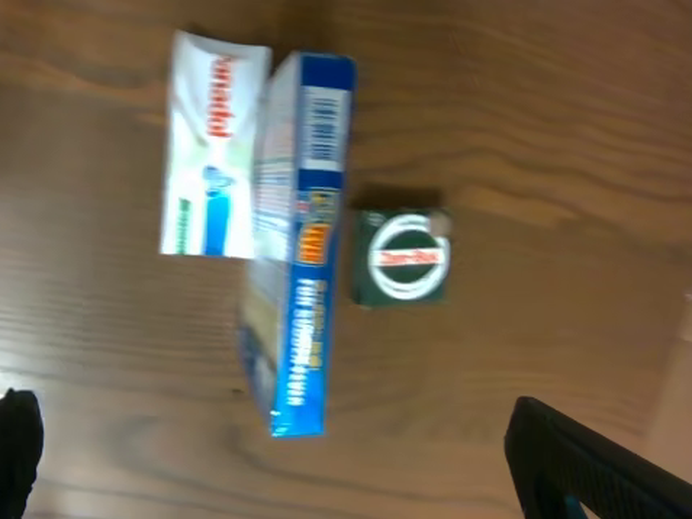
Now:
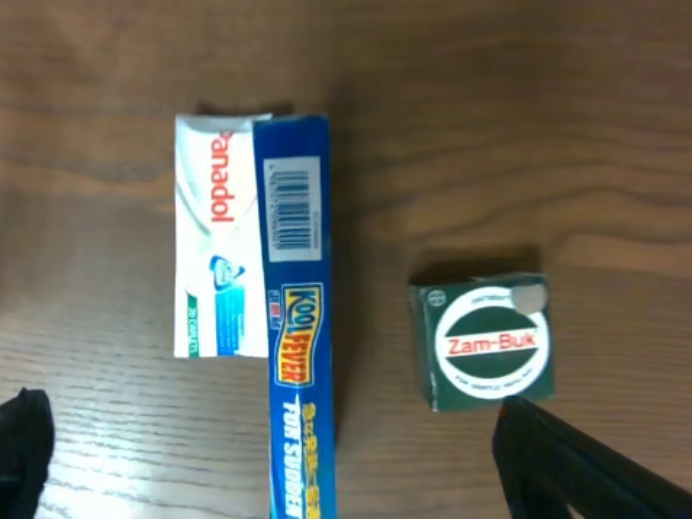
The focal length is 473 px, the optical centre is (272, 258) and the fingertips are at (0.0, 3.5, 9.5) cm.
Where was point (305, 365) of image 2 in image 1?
[322, 250]
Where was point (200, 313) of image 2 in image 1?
[191, 215]
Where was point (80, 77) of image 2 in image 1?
out of view
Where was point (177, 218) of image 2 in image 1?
[174, 127]
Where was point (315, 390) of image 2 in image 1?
[328, 270]
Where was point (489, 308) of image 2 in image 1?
[410, 230]
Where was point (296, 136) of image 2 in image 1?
[334, 71]
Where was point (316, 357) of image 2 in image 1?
[331, 246]
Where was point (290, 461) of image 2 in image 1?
[299, 322]
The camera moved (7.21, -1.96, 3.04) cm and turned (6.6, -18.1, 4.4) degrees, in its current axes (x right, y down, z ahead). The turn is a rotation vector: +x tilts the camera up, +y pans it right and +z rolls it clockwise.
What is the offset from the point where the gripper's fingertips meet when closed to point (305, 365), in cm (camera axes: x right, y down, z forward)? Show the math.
In image 1: (322, 250)
Lens distortion: small
Corrected for the turn = (322, 250) rotated by (-6.6, 18.1, -4.4) degrees = (486, 296)
Disparity in x = 486 - 305 = 181 px
Pixels from centre = 486 - 272 = 214 px
Depth = (focal length * move right - pixels from centre * move ahead) / disparity = (473 * 7.21 - 214 * 3.04) / 181 = (3410.33 - 650.56) / 181 = 2759.77 / 181 = 15.2 cm
Right of the camera = (x - centre x) * depth / focal length = (305 - 272) * 15.2 / 473 = 1.1 cm
Down from the camera = (y - centre y) * depth / focal length = (365 - 258) * 15.2 / 473 = 3.4 cm
From the fingertips = (right, down, depth) - fingertips = (1.1, 3.4, 15.2) - (0.0, 3.5, 9.5) = (1.1, -0.1, 5.7) cm
Between the fingers? no
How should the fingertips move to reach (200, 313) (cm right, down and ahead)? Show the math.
In image 1: (191, 215)
Lens distortion: small
Corrected for the turn = (191, 215) rotated by (-6.6, 18.1, -4.4) degrees = (341, 271)
Disparity in x = 341 - 200 = 141 px
Pixels from centre = 341 - 272 = 69 px
Depth = (focal length * move right - pixels from centre * move ahead) / disparity = (473 * 7.21 - 69 * 3.04) / 141 = (3410.33 - 209.76) / 141 = 3200.57 / 141 = 22.7 cm
Right of the camera = (x - centre x) * depth / focal length = (200 - 272) * 22.7 / 473 = -3.5 cm
Down from the camera = (y - centre y) * depth / focal length = (313 - 258) * 22.7 / 473 = 2.6 cm
From the fingertips = (right, down, depth) - fingertips = (-3.5, 2.6, 22.7) - (0.0, 3.5, 9.5) = (-3.5, -0.9, 13.2) cm
Between the fingers? no
